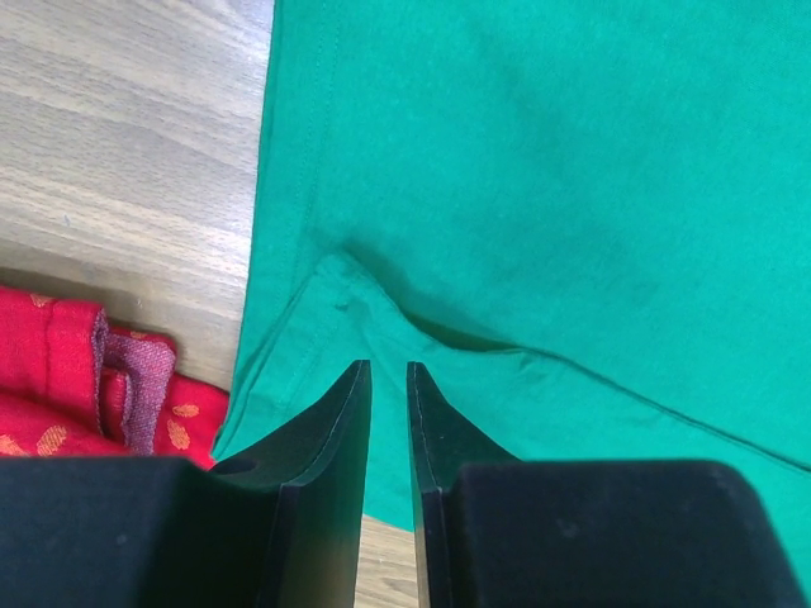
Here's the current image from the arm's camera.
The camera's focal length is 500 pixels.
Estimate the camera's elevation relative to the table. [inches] 8.2
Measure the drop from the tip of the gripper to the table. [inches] 3.2
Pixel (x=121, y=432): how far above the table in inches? 1.1
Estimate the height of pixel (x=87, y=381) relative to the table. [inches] 1.3
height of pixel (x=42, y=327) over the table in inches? 1.2
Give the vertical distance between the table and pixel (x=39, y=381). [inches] 1.4
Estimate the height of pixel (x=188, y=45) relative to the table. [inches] 0.0
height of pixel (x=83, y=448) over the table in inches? 2.1
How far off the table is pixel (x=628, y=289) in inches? 0.0
